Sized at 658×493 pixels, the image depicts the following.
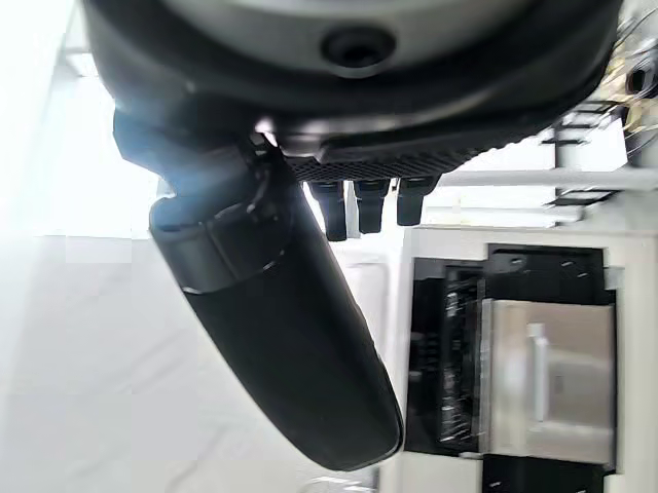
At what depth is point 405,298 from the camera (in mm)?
924

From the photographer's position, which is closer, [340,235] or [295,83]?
[295,83]

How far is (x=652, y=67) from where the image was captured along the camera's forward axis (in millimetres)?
928

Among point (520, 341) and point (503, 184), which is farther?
point (503, 184)

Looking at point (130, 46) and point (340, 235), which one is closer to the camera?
point (130, 46)

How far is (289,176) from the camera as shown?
63 millimetres

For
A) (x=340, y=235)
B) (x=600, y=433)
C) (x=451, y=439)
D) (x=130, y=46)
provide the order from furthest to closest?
(x=451, y=439) → (x=600, y=433) → (x=340, y=235) → (x=130, y=46)

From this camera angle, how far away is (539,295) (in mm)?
617

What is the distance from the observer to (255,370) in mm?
72

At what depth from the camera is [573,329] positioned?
58.9 centimetres

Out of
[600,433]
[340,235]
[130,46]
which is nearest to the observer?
[130,46]

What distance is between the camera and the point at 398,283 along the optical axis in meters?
0.933

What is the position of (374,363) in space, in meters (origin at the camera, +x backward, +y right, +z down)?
(-0.083, 0.012, 0.028)

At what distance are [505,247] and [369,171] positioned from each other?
660mm

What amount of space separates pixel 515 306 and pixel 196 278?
2.242 feet

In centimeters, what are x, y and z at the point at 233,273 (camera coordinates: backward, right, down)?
(-6.2, -1.9, 0.3)

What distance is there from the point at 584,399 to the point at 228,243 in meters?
0.748

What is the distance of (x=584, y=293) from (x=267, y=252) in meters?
0.747

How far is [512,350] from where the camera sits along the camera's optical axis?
598mm

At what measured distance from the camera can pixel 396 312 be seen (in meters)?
0.920

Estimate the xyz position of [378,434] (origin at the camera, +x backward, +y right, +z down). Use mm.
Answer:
(-89, 14, 51)
